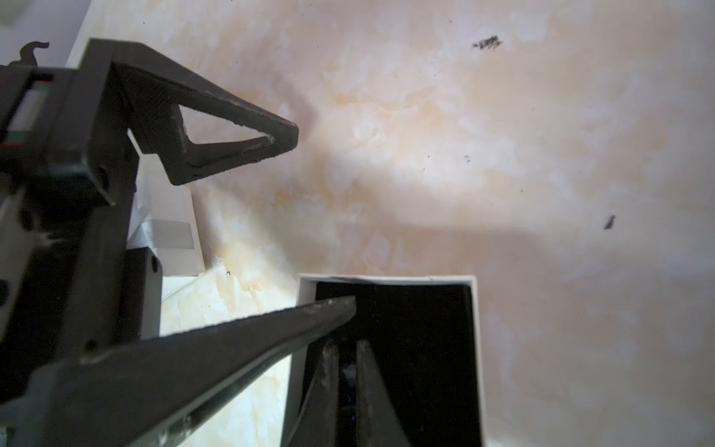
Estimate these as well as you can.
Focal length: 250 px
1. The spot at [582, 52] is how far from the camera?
11.5 cm
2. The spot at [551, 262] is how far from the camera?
10.8 cm
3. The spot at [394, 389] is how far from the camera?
10.4 cm
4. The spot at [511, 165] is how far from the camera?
11.9 cm
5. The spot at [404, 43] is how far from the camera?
15.1 cm
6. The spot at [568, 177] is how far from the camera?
11.0 cm
